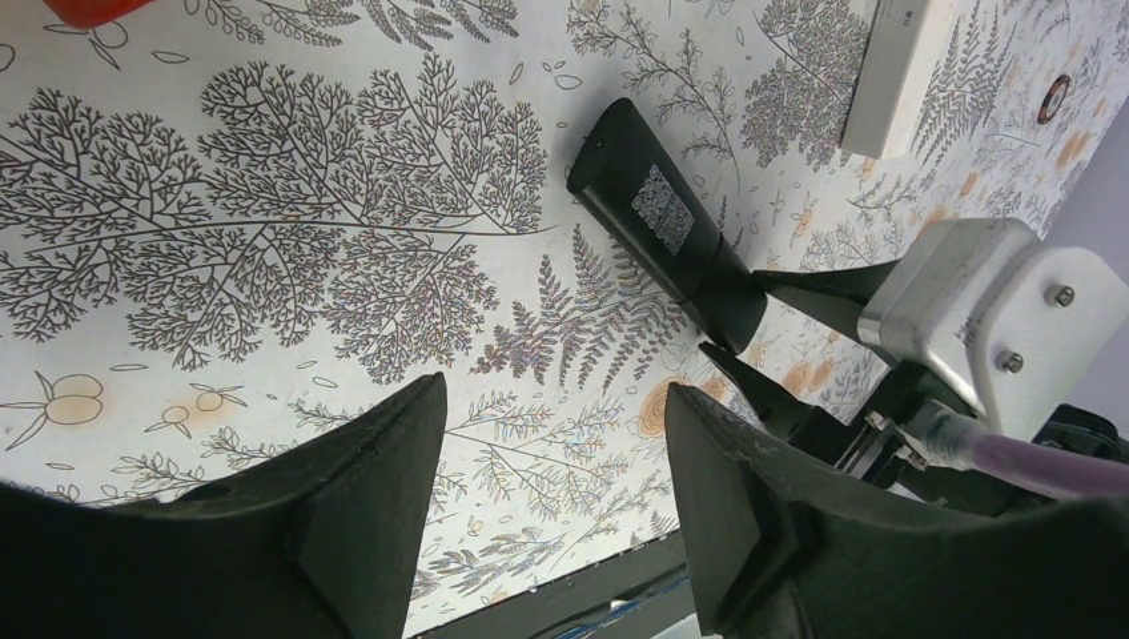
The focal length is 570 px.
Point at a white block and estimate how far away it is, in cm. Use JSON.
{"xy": [911, 32], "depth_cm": 26.9}
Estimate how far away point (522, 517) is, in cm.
28.9
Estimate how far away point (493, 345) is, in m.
0.225
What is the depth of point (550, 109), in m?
0.193
